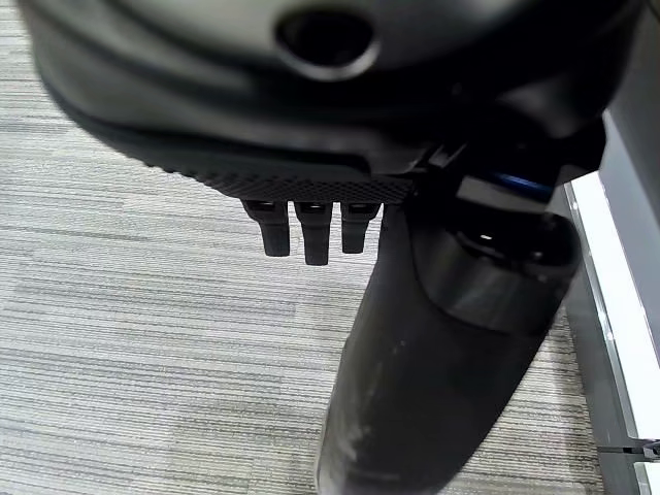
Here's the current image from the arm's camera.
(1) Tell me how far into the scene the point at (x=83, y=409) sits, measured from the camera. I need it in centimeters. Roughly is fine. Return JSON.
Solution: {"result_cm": 44}
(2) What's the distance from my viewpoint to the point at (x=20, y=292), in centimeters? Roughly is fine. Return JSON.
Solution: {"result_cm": 52}
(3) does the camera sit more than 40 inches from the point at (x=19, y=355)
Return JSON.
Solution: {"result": false}
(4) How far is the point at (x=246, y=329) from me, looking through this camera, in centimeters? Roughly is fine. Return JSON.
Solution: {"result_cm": 50}
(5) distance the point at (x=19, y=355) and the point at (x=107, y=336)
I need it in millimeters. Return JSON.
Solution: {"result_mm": 127}
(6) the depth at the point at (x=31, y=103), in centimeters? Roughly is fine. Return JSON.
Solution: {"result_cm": 73}
